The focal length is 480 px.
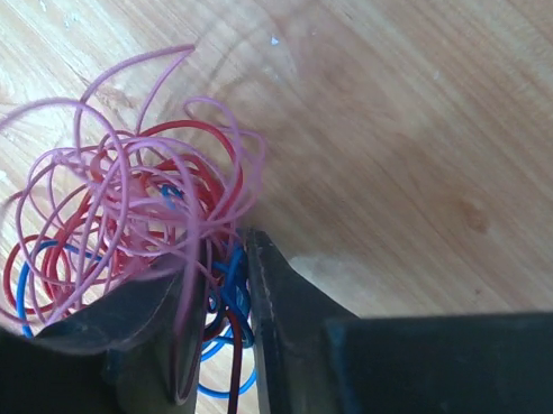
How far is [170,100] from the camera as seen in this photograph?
141 mm

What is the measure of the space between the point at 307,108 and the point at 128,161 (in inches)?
2.26

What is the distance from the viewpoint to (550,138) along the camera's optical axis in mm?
101

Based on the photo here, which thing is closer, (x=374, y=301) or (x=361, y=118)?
(x=361, y=118)

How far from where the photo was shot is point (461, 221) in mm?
119

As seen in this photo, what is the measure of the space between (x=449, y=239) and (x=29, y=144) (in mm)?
156

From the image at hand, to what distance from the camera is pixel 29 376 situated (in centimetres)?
4.1

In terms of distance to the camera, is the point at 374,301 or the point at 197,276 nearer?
the point at 197,276

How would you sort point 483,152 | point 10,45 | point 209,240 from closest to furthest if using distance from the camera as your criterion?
point 483,152 < point 209,240 < point 10,45

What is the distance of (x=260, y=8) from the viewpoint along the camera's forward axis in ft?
0.376

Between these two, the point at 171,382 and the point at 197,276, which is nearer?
the point at 171,382

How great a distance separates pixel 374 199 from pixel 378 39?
4.0 cm

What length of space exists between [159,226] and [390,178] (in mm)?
69

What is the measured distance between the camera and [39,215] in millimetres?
201

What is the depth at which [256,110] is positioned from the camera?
129 millimetres

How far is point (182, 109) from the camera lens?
141 mm

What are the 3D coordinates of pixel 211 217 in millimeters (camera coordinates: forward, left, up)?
(138, 19, -3)

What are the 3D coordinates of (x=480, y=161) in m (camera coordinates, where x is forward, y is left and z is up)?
(0.110, -0.045, 0.010)

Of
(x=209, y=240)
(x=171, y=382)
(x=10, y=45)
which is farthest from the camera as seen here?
(x=10, y=45)

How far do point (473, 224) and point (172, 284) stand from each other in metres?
0.072

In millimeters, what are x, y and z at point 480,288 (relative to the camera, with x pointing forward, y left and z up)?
(125, -51, -21)

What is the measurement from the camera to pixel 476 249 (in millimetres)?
120
